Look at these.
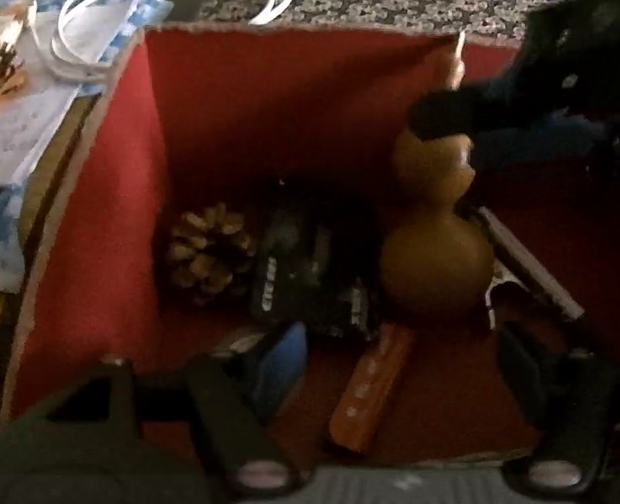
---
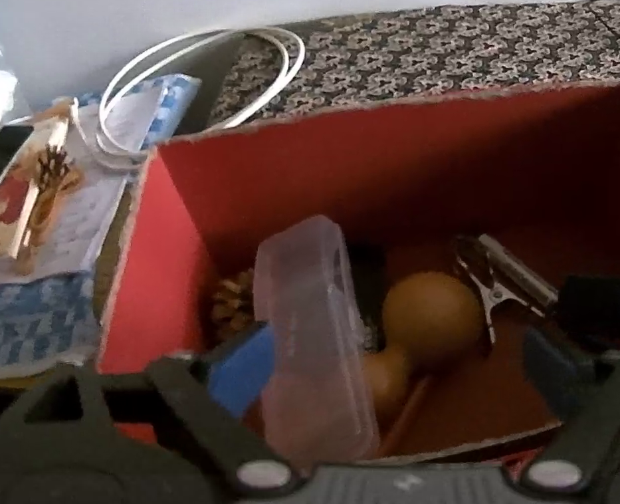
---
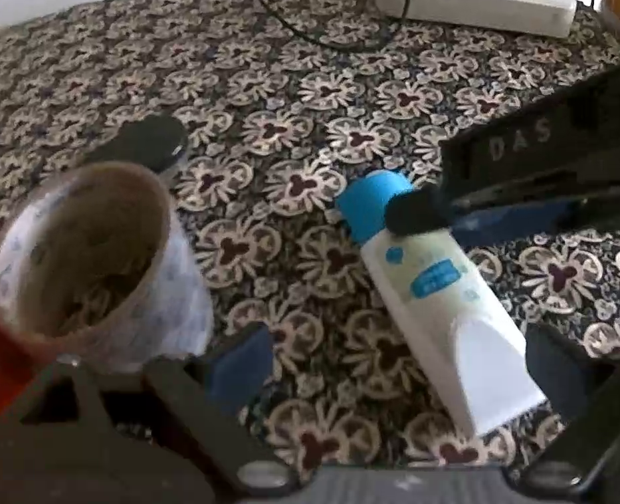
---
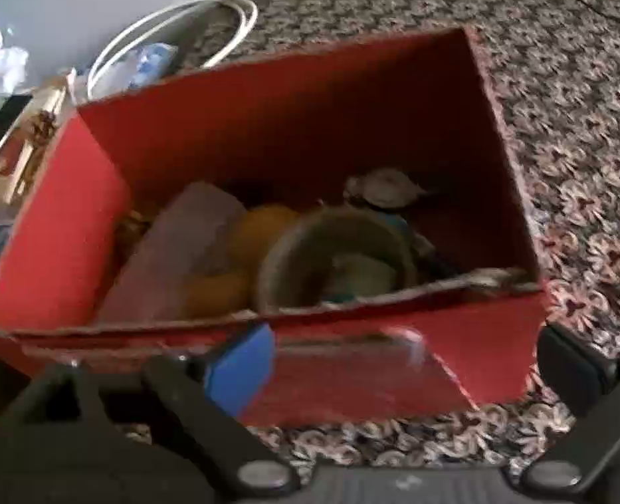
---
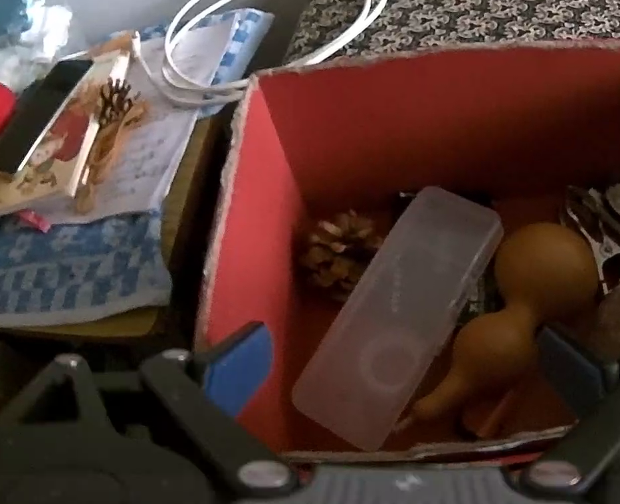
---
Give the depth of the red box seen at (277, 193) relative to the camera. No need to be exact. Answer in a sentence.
The range from the camera to the red box seen at (277, 193) is 265 mm.
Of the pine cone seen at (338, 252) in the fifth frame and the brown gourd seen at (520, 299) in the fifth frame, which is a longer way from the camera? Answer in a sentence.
Of the pine cone seen at (338, 252) in the fifth frame and the brown gourd seen at (520, 299) in the fifth frame, the one with the larger depth is the pine cone.
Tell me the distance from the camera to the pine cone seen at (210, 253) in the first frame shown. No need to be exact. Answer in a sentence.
Seen from the camera, the pine cone seen at (210, 253) in the first frame shown lies at a depth of 239 mm.
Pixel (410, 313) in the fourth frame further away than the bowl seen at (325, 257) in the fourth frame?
No
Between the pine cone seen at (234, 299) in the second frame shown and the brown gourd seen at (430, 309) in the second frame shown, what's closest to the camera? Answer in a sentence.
Of the pine cone seen at (234, 299) in the second frame shown and the brown gourd seen at (430, 309) in the second frame shown, the lower depth value goes to the brown gourd.
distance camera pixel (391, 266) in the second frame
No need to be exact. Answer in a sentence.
Judging by eye, pixel (391, 266) in the second frame is 329 mm from the camera.
